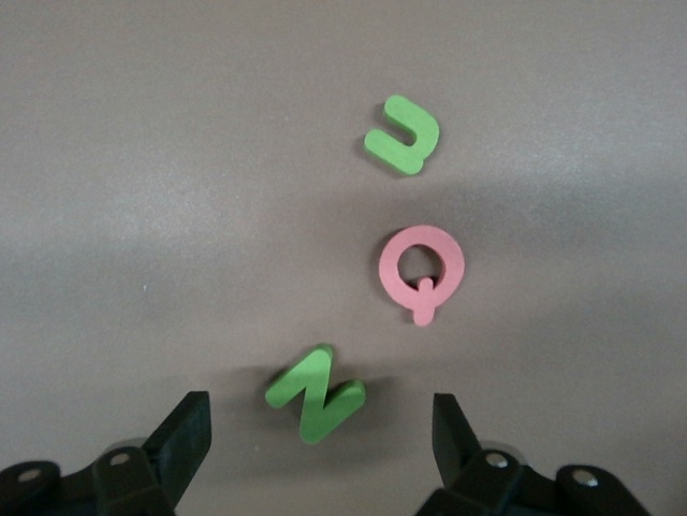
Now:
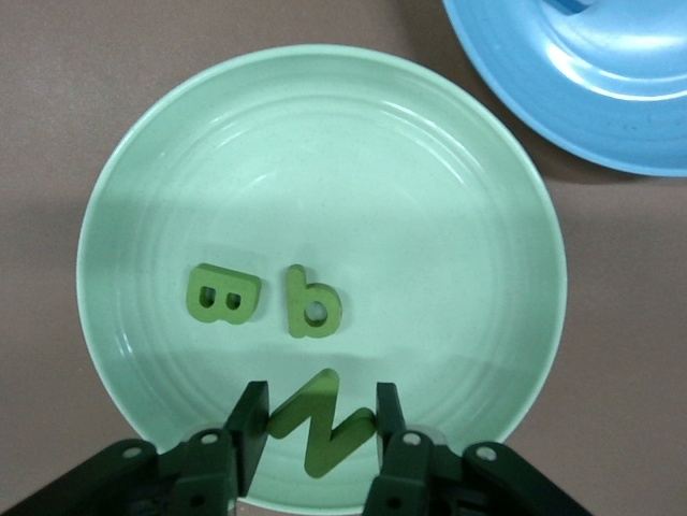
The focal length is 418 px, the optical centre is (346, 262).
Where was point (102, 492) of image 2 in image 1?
on the gripper
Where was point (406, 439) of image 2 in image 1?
on the gripper
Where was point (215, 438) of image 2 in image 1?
on the gripper
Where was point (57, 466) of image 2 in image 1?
out of view
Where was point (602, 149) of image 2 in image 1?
out of view
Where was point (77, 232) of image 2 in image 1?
out of view
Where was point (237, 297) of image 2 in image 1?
out of view
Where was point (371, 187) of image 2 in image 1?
out of view
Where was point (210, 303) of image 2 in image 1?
out of view
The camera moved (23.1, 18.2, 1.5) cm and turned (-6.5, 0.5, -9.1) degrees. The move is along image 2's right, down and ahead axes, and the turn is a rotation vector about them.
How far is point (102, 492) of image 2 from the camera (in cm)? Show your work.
Match in image 1: it moves with the camera, so can't triangulate
Depth ≈ 9.4 cm
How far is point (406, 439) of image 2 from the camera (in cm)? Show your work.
Match in image 1: it moves with the camera, so can't triangulate
Depth ≈ 11.7 cm
